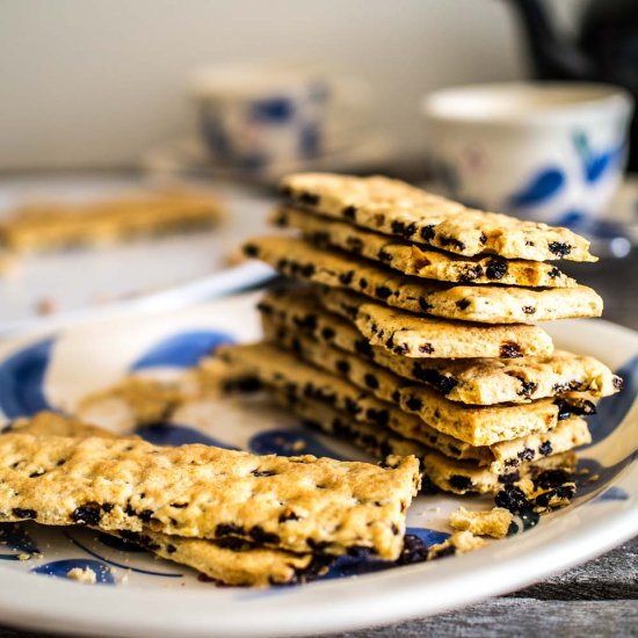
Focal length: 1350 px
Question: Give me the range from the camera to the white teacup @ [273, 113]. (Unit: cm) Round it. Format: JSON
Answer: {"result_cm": 72}

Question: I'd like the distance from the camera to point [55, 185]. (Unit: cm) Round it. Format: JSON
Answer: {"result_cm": 74}

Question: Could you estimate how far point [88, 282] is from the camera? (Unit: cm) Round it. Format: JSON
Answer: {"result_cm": 58}

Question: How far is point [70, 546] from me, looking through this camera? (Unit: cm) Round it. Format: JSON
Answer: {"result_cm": 36}

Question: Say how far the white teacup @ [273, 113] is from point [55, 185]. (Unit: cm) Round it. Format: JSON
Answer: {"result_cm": 13}

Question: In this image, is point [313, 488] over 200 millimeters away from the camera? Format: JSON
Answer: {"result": true}

